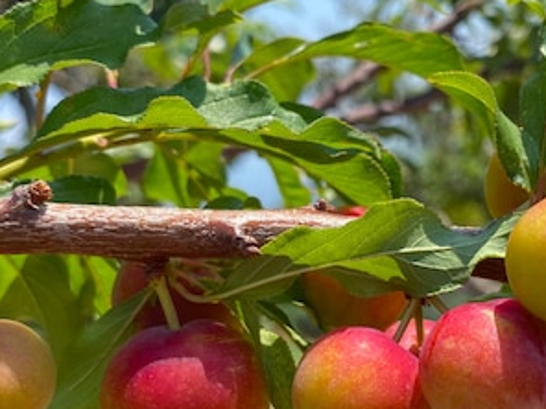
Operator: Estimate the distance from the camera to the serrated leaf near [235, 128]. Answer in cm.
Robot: approx. 36.0 centimeters
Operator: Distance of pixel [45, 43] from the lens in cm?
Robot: approx. 39.5 centimeters
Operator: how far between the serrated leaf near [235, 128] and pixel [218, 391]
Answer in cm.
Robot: approx. 6.8 centimeters
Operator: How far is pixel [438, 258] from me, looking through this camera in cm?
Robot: approx. 32.7 centimeters
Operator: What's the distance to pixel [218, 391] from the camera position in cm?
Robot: approx. 34.2 centimeters
